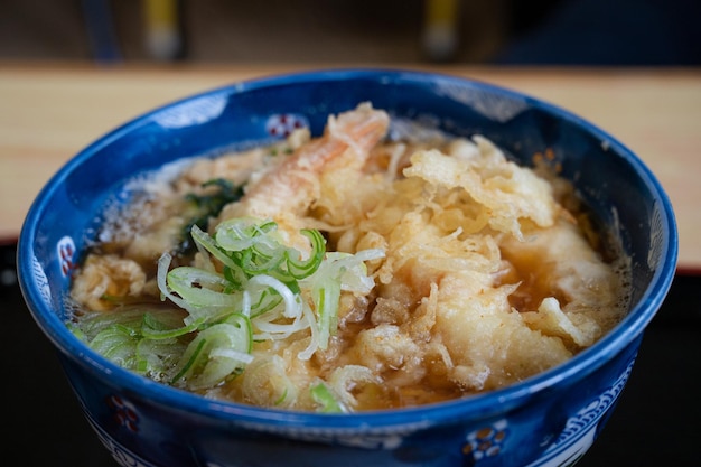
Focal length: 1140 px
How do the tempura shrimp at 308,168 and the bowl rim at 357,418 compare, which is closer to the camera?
The bowl rim.
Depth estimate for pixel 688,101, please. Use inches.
21.2 inches.
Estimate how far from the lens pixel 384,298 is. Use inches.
13.4 inches.
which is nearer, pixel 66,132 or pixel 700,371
Pixel 700,371.
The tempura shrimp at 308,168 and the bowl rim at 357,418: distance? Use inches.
5.4 inches.
